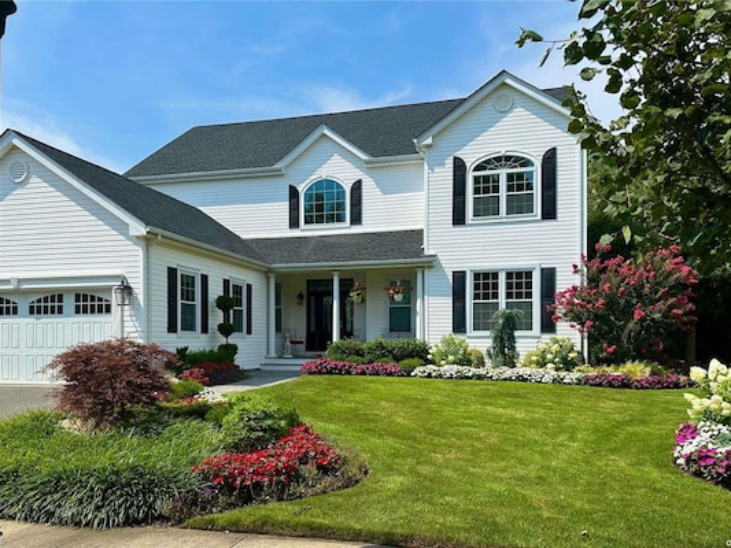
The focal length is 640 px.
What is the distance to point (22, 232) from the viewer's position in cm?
1460

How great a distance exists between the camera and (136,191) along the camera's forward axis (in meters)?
16.6

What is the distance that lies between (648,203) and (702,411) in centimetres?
556

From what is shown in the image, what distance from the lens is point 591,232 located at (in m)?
21.5

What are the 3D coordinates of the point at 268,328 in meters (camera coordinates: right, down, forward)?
(-3.07, 1.70, 19.96)

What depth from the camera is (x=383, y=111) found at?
77.9 ft

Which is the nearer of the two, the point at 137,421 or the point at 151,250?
the point at 137,421

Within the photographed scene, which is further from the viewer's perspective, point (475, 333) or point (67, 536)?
point (475, 333)

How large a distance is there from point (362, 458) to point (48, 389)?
9.02m

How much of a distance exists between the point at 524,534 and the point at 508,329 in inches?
463

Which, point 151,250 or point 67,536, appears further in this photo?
point 151,250

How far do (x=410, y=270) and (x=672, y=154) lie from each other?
16737mm

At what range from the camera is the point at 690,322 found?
58.7 ft

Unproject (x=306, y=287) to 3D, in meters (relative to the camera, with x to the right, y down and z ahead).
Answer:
(-1.98, 0.44, 21.34)

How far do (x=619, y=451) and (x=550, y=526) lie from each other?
3624 millimetres

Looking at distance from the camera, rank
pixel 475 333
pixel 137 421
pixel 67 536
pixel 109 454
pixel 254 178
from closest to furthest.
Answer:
pixel 67 536 → pixel 109 454 → pixel 137 421 → pixel 475 333 → pixel 254 178

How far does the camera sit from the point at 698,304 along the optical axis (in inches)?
756

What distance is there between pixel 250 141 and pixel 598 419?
55.8 feet

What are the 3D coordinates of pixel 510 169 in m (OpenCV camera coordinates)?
(4.03, -2.92, 17.99)

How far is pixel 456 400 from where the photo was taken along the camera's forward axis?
477 inches

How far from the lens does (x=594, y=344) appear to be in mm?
17016

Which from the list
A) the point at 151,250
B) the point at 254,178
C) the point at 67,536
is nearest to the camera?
the point at 67,536

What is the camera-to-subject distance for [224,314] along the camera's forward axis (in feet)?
55.3
